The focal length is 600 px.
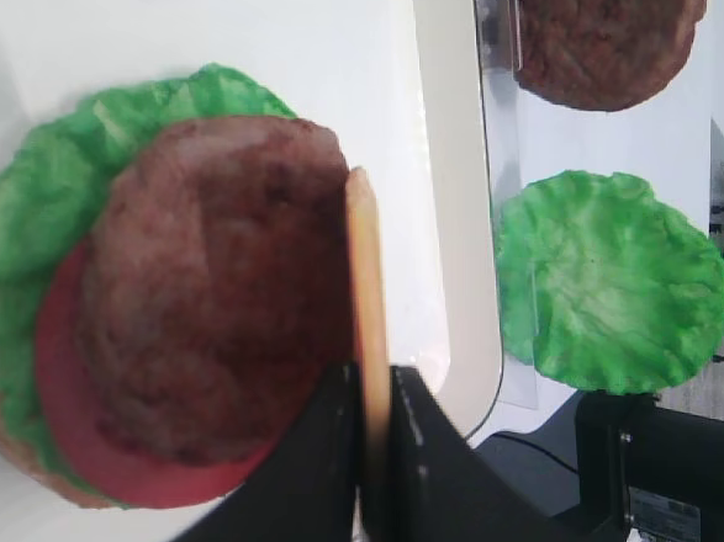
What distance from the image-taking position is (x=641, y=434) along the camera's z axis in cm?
45.9

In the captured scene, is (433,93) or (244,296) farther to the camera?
(433,93)

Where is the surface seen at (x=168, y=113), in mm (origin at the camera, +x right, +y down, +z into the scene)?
(-49, -40, 153)

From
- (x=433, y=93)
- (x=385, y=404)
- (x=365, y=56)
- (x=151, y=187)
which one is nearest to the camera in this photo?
(x=385, y=404)

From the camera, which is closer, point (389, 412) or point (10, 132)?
point (389, 412)

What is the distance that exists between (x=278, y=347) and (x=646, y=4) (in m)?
0.208

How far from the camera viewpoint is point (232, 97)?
0.166 meters

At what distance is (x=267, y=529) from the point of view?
66mm

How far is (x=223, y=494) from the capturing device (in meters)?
0.168

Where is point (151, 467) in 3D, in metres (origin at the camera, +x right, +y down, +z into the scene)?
(-0.051, 0.048, 0.150)

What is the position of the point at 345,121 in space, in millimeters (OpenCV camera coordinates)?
(-6, -58, 231)

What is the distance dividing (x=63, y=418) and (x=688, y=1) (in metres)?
0.258

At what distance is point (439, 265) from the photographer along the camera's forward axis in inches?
11.28

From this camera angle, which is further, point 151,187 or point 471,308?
point 471,308

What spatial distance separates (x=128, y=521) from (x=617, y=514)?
414 millimetres

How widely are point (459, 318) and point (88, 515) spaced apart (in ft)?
0.581

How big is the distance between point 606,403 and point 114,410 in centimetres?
41.8

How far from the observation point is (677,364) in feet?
0.962

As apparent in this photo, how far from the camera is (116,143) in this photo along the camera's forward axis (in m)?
0.144

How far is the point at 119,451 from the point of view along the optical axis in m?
0.146

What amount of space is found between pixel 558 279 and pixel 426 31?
0.144 meters

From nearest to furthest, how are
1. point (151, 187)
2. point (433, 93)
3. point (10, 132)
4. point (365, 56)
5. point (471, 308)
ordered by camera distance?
point (151, 187) < point (10, 132) < point (365, 56) < point (433, 93) < point (471, 308)

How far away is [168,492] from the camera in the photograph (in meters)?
0.154
